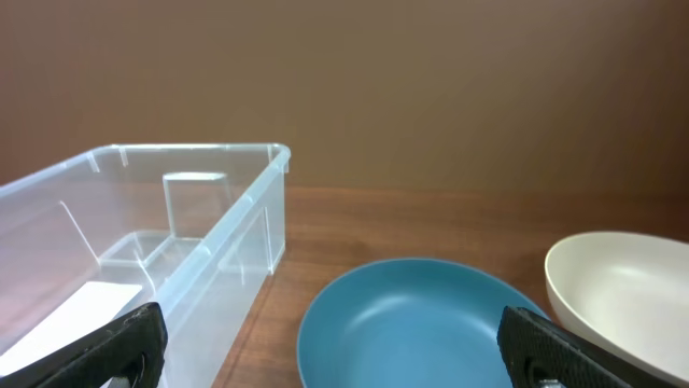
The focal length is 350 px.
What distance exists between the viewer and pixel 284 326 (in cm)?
34.3

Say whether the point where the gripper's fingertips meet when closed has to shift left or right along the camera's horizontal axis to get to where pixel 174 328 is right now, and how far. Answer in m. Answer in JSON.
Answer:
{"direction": "left", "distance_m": 0.103}

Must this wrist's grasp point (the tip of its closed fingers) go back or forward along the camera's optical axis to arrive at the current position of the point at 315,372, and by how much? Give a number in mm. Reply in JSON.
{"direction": "forward", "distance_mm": 178}

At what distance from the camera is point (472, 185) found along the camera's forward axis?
0.608 meters

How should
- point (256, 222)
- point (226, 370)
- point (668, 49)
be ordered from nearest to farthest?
point (226, 370)
point (256, 222)
point (668, 49)

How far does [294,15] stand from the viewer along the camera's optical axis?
53.1 centimetres

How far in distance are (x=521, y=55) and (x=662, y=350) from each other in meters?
0.398

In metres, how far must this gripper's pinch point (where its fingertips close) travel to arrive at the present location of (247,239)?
0.252

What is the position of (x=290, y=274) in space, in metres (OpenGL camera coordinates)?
(-0.061, -0.097, -0.415)

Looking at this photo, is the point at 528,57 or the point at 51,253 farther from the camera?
the point at 528,57

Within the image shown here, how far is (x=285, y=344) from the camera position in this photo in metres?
0.322

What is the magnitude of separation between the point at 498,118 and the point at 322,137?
29.0 centimetres

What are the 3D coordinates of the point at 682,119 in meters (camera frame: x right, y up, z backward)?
(0.504, 0.109, -0.513)

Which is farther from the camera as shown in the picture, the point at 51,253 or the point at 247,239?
the point at 51,253

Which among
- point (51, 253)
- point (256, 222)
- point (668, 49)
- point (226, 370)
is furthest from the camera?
point (668, 49)

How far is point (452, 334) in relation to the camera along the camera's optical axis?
319 mm

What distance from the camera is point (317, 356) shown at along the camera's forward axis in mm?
285

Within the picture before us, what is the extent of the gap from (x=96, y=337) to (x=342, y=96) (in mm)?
542

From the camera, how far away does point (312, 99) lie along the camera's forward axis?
1.920ft

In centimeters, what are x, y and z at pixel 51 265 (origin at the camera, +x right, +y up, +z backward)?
(-31.5, -7.9, -37.5)

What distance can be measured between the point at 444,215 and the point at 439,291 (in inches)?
7.66

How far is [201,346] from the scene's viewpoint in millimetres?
259

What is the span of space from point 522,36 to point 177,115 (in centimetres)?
58.5

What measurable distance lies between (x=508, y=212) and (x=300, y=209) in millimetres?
319

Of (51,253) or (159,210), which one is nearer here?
(51,253)

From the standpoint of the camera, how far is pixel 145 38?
582mm

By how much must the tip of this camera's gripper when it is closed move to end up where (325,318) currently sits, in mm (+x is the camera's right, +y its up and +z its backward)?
(-14, -78, -219)
